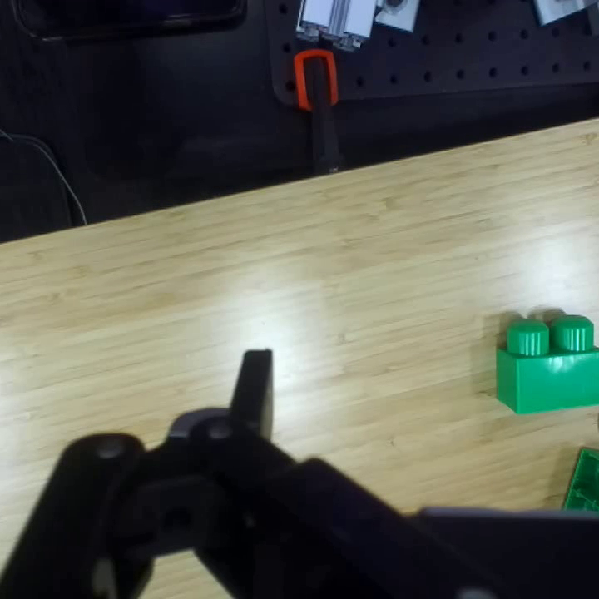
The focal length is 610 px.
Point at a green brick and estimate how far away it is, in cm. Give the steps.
Position in the image: (552, 360)
Opposite edges: (546, 324), (555, 409)
Size in pixels = √((555 − 546)² + (409 − 324)²) = 85 px
Physical size ≈ 5.8 cm
Depth = focal length × physical size / size in pixels = 610 × 5.8 / 85 = 41.6 cm
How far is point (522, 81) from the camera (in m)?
1.134
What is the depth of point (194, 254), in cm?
38.7
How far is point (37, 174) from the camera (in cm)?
106.0
